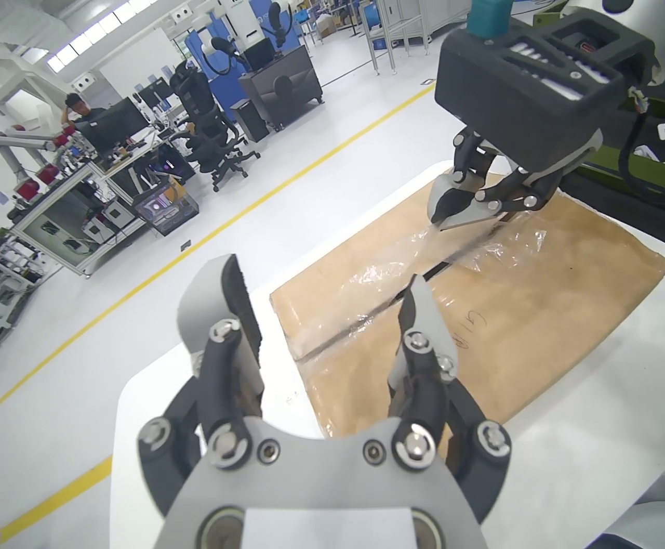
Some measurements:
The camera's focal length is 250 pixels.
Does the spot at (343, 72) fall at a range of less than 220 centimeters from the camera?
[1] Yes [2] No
[2]
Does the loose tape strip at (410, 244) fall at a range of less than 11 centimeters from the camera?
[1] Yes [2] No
[2]
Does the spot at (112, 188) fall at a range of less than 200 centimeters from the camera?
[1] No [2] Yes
[1]
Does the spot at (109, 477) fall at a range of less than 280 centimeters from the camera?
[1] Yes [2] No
[1]
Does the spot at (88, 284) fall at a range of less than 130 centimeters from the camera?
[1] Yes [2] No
[2]
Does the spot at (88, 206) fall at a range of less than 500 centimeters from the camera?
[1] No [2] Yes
[2]
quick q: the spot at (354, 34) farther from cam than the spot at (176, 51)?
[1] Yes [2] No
[1]
